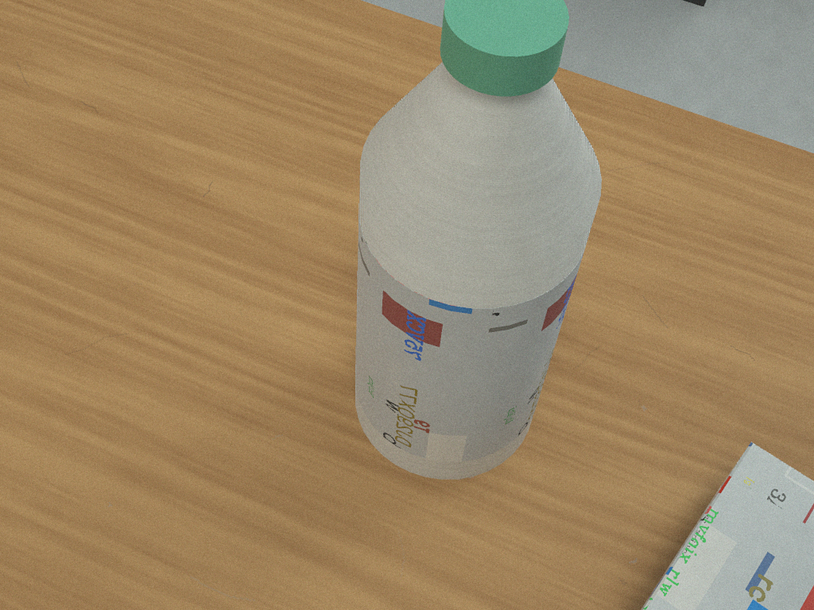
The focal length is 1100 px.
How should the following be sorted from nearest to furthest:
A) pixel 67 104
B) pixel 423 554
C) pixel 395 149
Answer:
pixel 395 149
pixel 423 554
pixel 67 104

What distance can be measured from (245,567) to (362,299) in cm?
10.7

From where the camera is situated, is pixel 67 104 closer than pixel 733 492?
No

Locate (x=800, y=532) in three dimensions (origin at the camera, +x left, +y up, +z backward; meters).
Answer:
(-0.128, -0.074, -0.358)

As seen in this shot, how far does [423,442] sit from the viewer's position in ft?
1.25

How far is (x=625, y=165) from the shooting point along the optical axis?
492mm

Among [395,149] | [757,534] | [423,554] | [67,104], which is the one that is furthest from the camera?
[67,104]

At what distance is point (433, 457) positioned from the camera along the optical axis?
0.39 m

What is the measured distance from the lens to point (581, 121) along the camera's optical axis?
0.51 meters

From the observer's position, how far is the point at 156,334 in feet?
1.42

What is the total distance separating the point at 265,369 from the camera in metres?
0.42

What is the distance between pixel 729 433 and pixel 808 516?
0.06 m

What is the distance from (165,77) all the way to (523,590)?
0.930ft

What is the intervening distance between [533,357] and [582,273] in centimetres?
12.0

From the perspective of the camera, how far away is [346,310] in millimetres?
442

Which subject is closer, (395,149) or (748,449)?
(395,149)

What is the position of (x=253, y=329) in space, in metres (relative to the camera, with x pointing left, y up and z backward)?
(0.060, -0.010, -0.435)

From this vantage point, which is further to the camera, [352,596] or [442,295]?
[352,596]

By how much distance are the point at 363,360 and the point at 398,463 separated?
0.05m

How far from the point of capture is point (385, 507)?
39.6 centimetres

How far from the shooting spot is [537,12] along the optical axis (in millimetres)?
264

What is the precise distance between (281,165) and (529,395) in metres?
0.17

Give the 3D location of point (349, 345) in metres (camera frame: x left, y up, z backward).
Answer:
(0.023, -0.016, -0.433)
